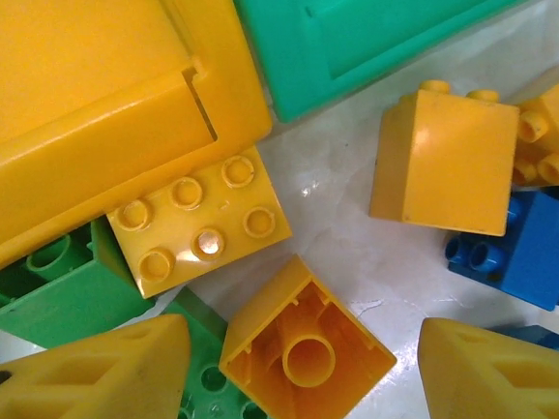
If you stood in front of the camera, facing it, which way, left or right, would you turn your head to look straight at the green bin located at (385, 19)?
left
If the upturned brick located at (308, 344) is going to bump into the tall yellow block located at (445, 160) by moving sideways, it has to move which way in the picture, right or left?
right
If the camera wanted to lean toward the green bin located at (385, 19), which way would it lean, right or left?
right
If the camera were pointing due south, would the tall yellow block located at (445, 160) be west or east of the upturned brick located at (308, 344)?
west
